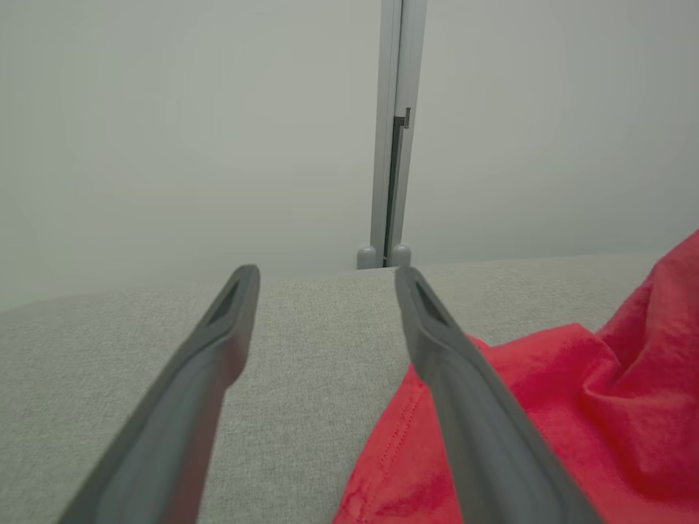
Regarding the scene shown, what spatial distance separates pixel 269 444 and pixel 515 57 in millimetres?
652

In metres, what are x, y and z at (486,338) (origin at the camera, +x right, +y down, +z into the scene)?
(0.109, 0.062, 0.291)

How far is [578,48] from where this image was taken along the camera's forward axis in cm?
57.4

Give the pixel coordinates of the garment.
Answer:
[637,408]

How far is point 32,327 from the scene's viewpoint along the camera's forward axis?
321 mm

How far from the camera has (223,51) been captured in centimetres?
50.8

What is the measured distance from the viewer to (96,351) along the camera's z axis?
28.4cm

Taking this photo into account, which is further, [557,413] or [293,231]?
[293,231]

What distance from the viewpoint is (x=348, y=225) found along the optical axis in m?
0.680

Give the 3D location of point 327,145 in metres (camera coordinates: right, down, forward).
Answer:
(-0.039, -0.200, 0.600)

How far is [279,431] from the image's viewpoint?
21.8 cm

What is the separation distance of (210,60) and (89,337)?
0.426 metres

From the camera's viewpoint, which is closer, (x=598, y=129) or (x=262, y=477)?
(x=262, y=477)

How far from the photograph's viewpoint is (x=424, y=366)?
8.4 cm

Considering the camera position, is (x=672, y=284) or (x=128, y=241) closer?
(x=672, y=284)

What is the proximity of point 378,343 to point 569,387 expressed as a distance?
5.15 inches

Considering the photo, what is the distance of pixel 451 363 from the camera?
0.247 feet

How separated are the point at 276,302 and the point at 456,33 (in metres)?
0.499
